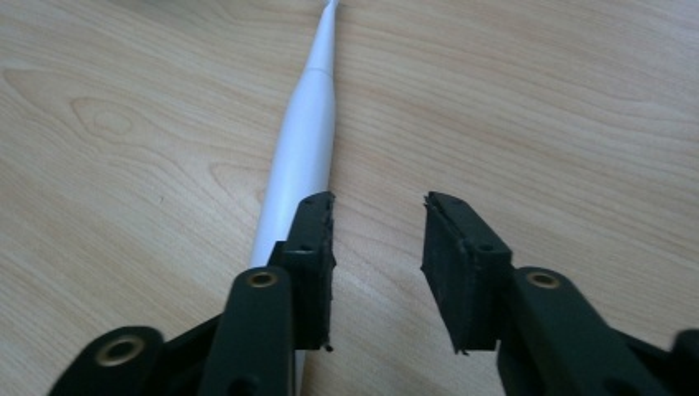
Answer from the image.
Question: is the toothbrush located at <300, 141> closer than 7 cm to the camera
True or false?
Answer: false

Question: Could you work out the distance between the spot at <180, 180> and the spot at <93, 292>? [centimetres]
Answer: The distance is about 5.9 cm.

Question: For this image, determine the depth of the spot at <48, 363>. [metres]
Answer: Approximately 0.135 m.

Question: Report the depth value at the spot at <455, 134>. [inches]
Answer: Approximately 6.8 in.

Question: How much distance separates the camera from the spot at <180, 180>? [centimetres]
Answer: Roughly 16.9 cm from the viewpoint.

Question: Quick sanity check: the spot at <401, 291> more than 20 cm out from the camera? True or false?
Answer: false

